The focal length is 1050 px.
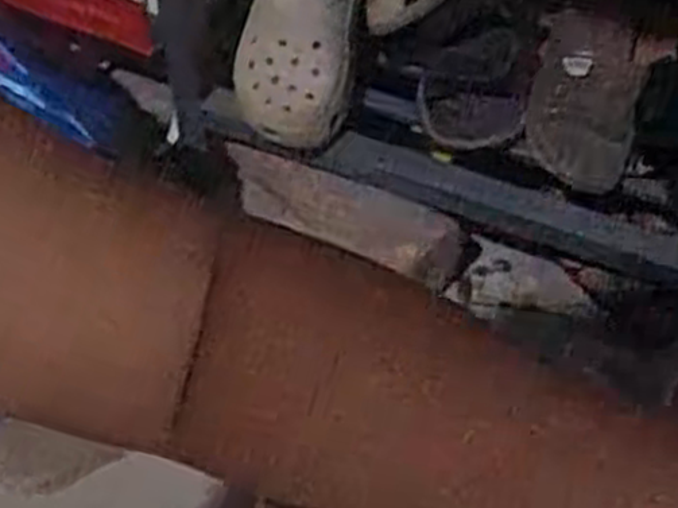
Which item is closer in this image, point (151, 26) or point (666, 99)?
point (666, 99)

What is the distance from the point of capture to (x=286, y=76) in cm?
92.2

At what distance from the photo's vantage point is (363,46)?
3.228 ft

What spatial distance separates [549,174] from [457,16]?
0.164m

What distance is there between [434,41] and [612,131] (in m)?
0.180

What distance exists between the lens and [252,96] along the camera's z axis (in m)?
0.925

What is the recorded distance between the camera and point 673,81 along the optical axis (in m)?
0.887

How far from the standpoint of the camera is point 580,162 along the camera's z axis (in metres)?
0.911

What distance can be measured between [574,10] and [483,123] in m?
0.127

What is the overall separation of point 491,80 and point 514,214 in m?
0.127

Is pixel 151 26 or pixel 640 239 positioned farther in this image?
pixel 151 26

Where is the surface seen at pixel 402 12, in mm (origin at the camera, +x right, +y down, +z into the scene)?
(57, -217, 941)

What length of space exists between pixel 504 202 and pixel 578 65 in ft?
0.445

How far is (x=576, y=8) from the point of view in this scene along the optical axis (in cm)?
90.5

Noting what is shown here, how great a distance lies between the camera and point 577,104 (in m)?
0.907

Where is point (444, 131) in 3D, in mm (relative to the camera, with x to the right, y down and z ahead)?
(96, -112, 953)

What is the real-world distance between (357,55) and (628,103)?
25.8 centimetres

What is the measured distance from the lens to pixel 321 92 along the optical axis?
2.980 feet

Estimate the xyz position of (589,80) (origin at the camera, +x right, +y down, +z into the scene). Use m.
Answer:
(0.218, -0.151, 0.900)

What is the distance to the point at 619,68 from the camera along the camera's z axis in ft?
2.967
